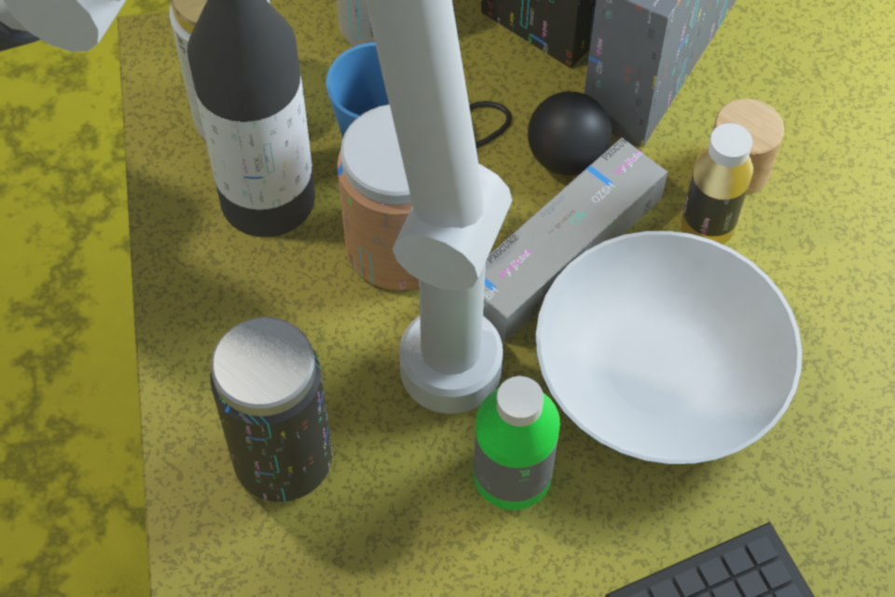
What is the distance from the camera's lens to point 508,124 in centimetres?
125.6

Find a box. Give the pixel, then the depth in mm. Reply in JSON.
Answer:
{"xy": [568, 232], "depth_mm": 1162}

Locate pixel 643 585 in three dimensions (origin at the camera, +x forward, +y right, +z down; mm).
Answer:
(1046, 134, 196)

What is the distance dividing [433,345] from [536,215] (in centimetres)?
15.7

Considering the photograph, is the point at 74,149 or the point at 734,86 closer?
the point at 734,86

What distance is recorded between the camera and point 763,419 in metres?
1.092

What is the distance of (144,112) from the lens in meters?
1.265

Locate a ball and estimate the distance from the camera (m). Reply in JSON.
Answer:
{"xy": [569, 132], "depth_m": 1.182}

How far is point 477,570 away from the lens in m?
1.065

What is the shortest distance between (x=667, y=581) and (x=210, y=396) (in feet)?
1.178

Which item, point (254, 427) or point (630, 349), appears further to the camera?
point (630, 349)

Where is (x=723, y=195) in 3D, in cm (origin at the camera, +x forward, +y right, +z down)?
(114.0, 20.6, -7.7)

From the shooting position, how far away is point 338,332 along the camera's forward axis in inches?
45.70

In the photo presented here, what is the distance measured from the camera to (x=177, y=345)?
1154 mm

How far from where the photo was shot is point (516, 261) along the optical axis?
1148mm

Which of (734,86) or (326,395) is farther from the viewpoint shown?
(734,86)

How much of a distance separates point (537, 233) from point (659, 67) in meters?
0.157

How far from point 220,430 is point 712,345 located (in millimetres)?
373

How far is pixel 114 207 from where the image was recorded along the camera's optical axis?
80.95 inches
